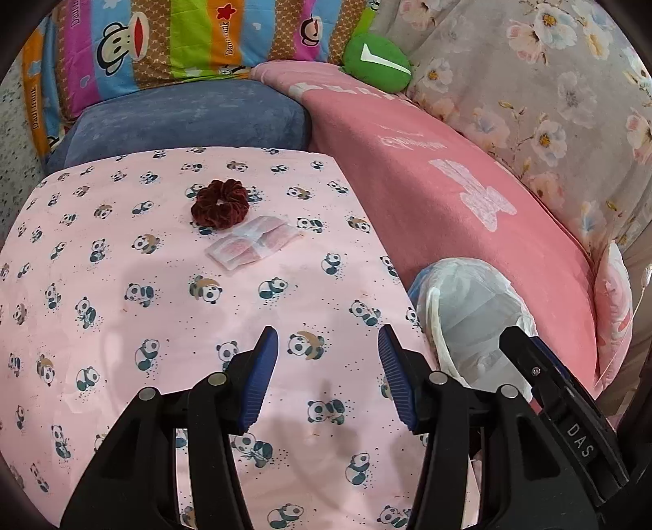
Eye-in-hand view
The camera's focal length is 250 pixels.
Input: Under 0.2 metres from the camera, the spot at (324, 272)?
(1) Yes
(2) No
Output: 2
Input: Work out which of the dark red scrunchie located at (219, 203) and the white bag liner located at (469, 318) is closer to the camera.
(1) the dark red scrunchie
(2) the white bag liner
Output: 1
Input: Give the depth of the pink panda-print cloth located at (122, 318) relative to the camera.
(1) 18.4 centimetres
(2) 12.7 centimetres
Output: 1
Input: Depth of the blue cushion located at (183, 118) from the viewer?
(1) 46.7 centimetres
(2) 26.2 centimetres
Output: 1
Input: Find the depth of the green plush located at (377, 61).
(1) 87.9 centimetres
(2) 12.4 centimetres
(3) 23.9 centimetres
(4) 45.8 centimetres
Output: 1
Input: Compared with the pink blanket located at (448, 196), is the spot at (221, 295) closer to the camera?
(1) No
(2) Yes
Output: 2
